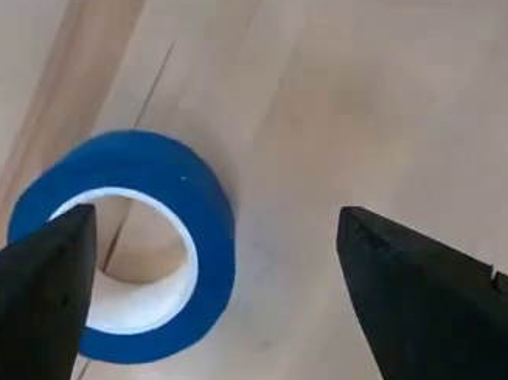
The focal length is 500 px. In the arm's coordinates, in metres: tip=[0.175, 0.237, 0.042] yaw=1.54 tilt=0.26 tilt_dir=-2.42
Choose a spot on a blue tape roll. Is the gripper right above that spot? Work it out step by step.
Blue tape roll: pixel (132, 247)
Where the gripper would land: (243, 188)
Gap right in the picture ≈ -0.035 m
Gap up in the picture ≈ -0.021 m
Picture right, in the arm's axes = (cos(yaw), sin(yaw)) = (cos(1.54), sin(1.54)) = (0.031, 1.000)
Picture up, in the arm's axes = (-sin(yaw), cos(yaw)) = (-1.000, 0.031)
Move = gap right × picture right + gap up × picture up = -0.035 × (0.031, 1.000) + (-0.021) × (-1.000, 0.031) = (0.020, -0.036) m
Target = tip + move = (0.175, 0.237) + (0.020, -0.036) = (0.195, 0.201) m
Distance to move = √(0.020² + (-0.036)²) = 0.041 m
Lined up (within 0.02 m)? 0.041 ≥ 0.02, so no
